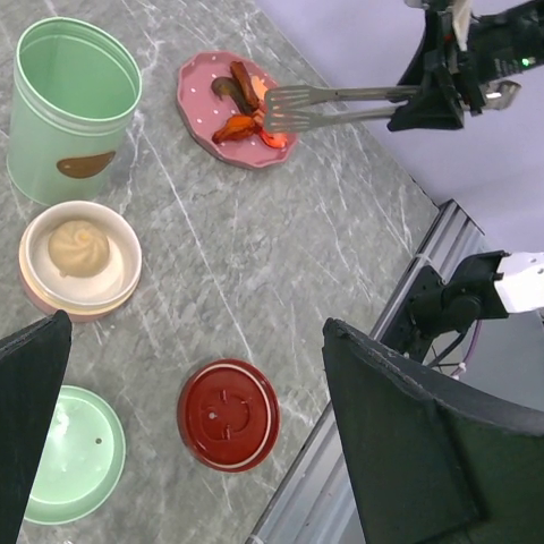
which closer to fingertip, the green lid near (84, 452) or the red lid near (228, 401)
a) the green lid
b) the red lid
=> a
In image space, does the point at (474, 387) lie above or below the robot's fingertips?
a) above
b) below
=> b
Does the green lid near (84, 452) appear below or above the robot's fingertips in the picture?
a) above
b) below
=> b
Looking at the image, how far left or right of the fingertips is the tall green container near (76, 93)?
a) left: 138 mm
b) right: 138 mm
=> a
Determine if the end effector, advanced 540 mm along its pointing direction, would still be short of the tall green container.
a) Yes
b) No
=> b
